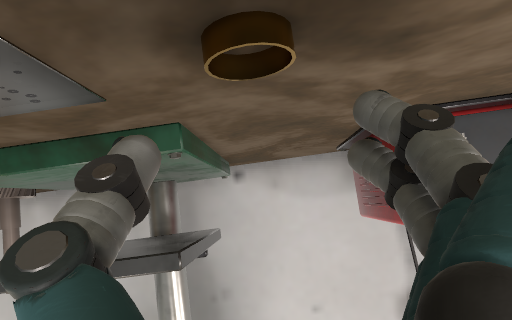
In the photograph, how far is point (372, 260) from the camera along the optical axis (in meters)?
0.807

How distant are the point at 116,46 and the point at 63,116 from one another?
0.136 m

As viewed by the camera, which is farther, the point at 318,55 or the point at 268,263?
the point at 268,263

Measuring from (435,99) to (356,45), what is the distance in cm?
23.8

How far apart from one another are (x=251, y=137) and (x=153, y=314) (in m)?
0.565

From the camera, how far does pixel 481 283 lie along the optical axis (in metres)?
0.043

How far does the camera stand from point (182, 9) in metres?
0.155

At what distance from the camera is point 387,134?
4.81 inches

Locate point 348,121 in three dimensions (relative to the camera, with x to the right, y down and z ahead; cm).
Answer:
(12.6, -5.2, 47.1)

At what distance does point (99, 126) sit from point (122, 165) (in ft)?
0.764

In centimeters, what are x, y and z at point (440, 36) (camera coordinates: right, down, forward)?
(12.0, -8.0, 22.5)

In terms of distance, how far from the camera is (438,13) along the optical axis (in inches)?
7.57

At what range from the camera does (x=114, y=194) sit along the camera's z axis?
4.48 inches

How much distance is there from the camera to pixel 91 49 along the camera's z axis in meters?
0.180

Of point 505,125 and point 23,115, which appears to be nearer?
point 23,115

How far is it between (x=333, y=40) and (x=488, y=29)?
10.6cm

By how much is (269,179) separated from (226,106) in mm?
532

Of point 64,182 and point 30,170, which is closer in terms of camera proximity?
point 30,170

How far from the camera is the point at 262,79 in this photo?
260mm

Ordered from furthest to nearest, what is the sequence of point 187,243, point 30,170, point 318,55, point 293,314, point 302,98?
1. point 293,314
2. point 187,243
3. point 30,170
4. point 302,98
5. point 318,55

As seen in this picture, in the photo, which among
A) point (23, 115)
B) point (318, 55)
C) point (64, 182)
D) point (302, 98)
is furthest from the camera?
point (64, 182)

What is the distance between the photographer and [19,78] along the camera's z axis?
0.651 ft

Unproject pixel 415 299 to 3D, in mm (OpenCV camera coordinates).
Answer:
(33, 29, 71)
